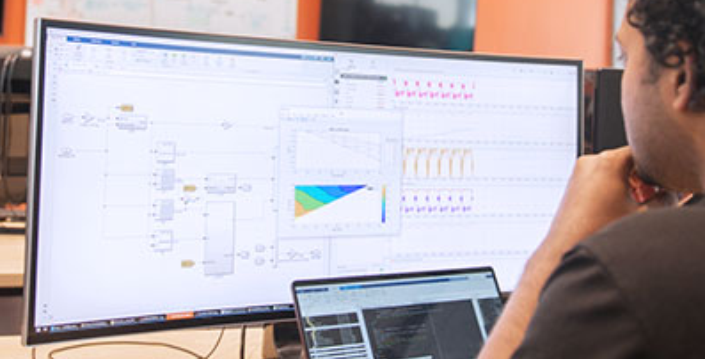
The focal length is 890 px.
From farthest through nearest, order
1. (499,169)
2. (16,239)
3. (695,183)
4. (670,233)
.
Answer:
(16,239) → (499,169) → (695,183) → (670,233)

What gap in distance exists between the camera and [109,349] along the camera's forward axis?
1.41m

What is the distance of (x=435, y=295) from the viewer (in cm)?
116

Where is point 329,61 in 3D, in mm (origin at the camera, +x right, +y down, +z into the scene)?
(-31, -162, 1229)

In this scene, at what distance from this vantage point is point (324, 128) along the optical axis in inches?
48.5

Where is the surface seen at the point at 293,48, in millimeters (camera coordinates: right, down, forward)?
(-79, -176, 1210)

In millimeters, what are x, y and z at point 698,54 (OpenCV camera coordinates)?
(285, -103, 717)

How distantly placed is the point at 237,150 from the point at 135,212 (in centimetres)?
15

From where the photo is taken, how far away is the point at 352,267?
1267 millimetres

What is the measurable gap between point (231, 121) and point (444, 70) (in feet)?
1.08

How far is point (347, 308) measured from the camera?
1.11 meters

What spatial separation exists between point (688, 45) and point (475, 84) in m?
0.60

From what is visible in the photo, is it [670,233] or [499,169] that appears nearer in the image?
[670,233]

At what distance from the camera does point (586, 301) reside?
2.05 feet

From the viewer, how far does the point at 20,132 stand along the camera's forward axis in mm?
2164

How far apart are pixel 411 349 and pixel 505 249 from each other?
315mm

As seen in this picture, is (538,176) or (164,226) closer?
(164,226)

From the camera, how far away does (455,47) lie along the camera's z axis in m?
5.19

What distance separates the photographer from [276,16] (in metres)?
5.04

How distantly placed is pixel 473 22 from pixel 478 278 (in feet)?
13.9

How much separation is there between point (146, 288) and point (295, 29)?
13.4 feet

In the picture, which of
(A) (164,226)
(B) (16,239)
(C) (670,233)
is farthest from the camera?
(B) (16,239)

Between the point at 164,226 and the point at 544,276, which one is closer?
the point at 544,276
